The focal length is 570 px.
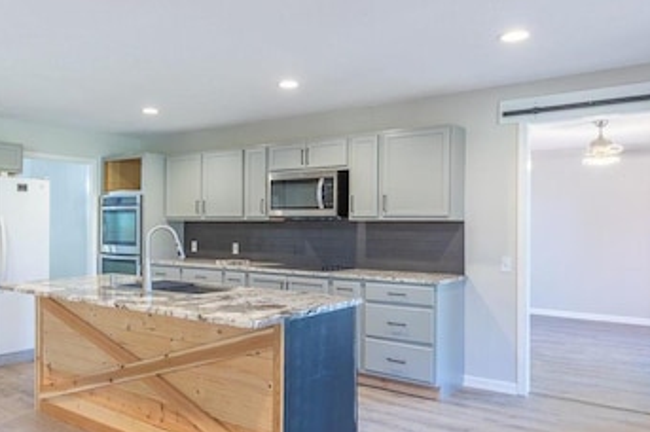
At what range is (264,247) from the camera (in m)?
6.32

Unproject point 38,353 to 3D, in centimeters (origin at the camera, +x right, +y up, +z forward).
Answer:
(-211, -101, 401)

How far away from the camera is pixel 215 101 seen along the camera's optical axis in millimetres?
5132

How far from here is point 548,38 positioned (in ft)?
11.8

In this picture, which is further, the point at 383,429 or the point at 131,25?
the point at 383,429

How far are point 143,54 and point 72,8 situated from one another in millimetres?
807

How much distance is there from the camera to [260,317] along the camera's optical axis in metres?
2.59

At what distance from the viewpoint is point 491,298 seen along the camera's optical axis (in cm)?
487

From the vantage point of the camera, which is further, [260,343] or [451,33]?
[451,33]

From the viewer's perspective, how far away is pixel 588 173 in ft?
28.6

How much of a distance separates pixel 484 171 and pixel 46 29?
11.4ft

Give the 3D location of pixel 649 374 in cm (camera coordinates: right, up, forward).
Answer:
(287, -142, 552)

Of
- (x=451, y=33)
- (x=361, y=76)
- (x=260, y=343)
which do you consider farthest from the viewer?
(x=361, y=76)

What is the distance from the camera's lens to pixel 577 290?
879cm

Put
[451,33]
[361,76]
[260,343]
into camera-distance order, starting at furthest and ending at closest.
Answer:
[361,76] → [451,33] → [260,343]

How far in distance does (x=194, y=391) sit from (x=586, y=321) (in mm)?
6959

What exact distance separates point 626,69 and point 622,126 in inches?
113

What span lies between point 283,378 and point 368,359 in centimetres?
221

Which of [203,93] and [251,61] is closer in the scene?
[251,61]

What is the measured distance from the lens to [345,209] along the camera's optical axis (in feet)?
17.6

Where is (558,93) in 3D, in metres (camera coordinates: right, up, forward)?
(1.75, 0.93, 4.62)

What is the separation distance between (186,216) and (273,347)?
4.04m

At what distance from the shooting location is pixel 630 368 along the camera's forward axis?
226 inches
